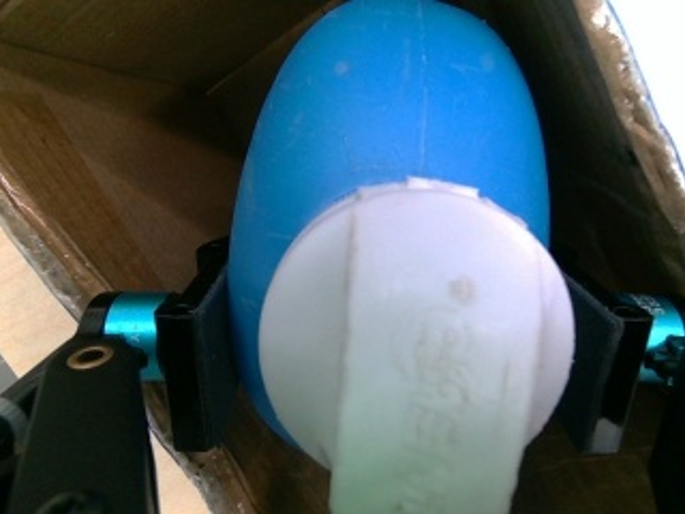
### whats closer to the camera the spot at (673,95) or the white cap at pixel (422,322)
The white cap at pixel (422,322)

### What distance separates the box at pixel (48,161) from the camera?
3.6 in

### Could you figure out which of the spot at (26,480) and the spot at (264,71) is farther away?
The spot at (264,71)

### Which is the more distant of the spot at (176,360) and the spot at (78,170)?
The spot at (78,170)

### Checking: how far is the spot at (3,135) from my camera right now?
3.3 in

